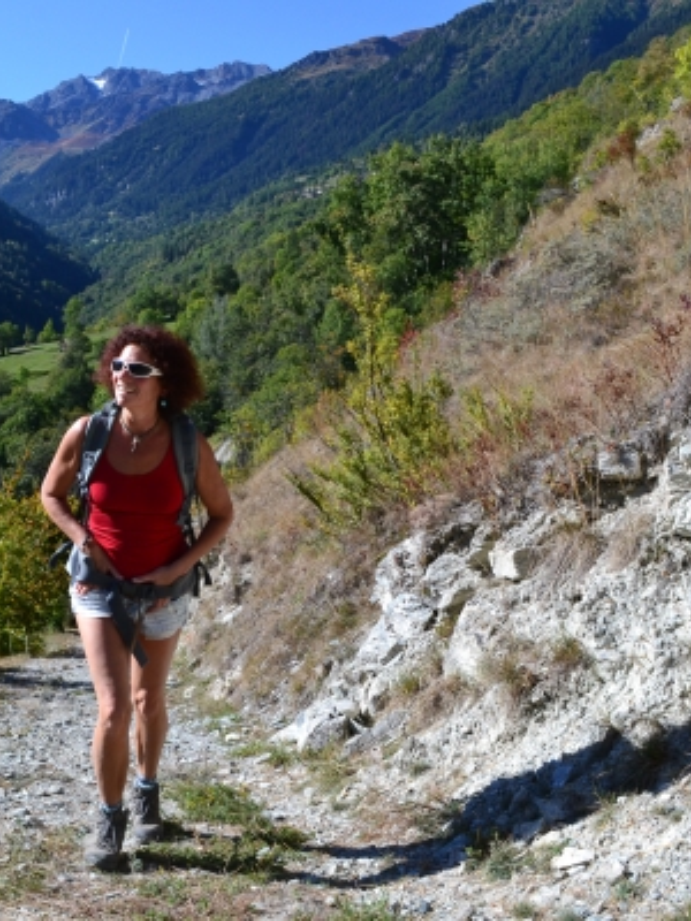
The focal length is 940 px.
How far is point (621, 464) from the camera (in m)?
4.762
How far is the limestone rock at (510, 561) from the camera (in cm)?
499.0
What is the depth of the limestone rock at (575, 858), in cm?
327.5
